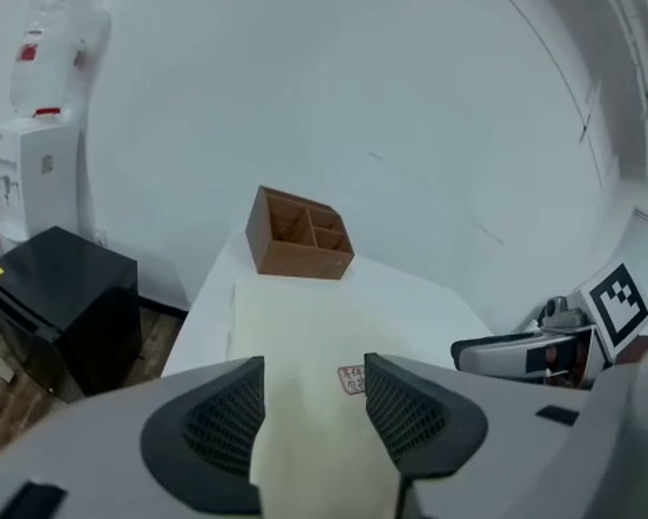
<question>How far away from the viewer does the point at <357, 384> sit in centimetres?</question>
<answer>18.2cm</answer>
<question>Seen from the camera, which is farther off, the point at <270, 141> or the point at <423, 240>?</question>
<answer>The point at <423, 240></answer>
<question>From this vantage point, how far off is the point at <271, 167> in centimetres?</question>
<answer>67.6cm</answer>
